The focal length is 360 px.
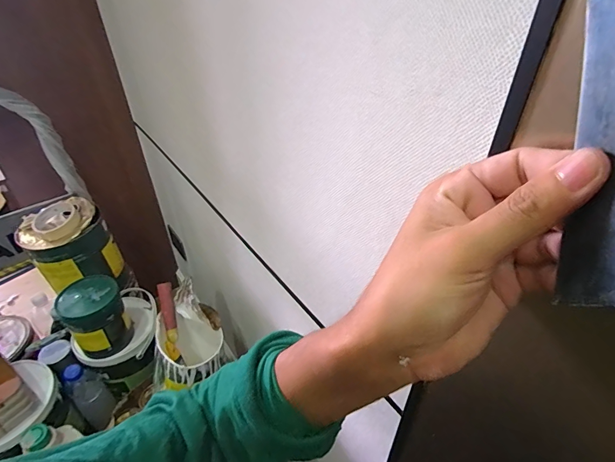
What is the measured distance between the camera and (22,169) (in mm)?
1271

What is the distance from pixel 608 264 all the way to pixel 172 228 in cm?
107.7

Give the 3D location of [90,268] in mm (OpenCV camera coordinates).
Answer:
(-471, 81, 788)

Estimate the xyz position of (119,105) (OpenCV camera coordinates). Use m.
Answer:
(-0.551, -0.368, 1.066)

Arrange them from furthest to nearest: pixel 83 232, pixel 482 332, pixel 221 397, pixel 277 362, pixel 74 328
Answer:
1. pixel 83 232
2. pixel 74 328
3. pixel 221 397
4. pixel 277 362
5. pixel 482 332

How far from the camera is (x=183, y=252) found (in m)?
1.082

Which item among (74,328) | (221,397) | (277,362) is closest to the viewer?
(277,362)

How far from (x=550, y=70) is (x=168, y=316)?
69.9 centimetres

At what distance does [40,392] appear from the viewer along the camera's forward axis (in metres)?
0.655

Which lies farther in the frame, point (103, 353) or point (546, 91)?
point (103, 353)

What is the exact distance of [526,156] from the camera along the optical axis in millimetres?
167

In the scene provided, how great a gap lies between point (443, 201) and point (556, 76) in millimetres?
72

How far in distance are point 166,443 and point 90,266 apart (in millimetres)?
621

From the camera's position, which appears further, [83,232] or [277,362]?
[83,232]

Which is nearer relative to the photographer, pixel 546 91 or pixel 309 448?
pixel 546 91

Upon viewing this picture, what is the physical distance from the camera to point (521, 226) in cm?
15.1

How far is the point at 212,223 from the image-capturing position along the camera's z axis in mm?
1070

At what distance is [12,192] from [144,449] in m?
1.420

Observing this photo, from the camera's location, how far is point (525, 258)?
18.3 cm

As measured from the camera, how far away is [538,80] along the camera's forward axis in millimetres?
165

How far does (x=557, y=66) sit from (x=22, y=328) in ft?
3.346

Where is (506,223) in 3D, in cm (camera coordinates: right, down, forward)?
(8.4, -0.3, 15.3)

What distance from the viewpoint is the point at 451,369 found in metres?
0.189
